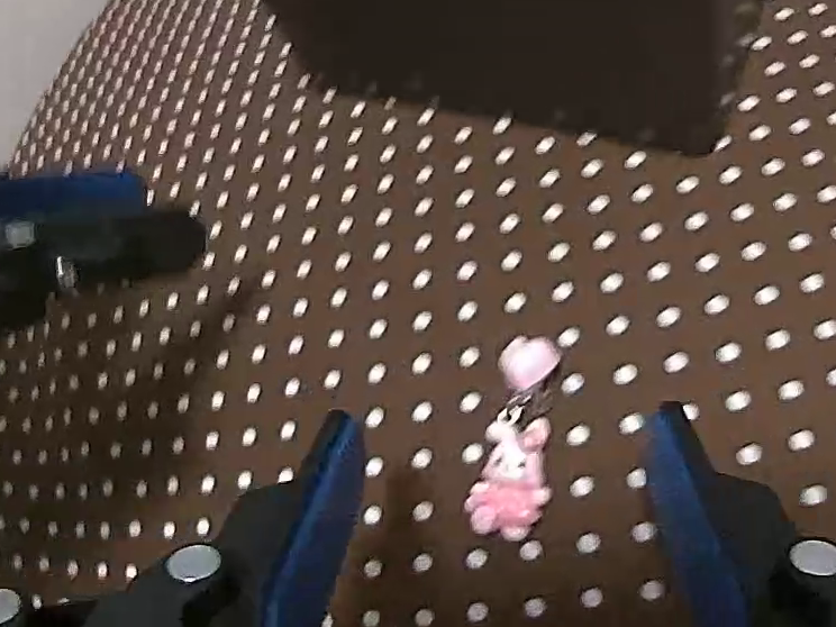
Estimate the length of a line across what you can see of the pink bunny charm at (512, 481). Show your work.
Physical size ~ 2.4 cm
Edge pixels: (498, 532), (529, 425)
Apparent size = sqrt((529 - 498)**2 + (532 - 425)**2) = 111 px
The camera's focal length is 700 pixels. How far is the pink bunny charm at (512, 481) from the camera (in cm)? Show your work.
Distance = focal length * physical size / apparent size = 700 * 2.4 / 111 = 15.1 cm
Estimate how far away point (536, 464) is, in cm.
14.4
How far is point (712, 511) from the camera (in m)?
0.086
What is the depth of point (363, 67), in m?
0.214
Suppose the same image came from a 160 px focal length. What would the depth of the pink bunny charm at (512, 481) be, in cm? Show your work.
Distance = focal length * physical size / apparent size = 160 * 2.4 / 111 = 3.5 cm
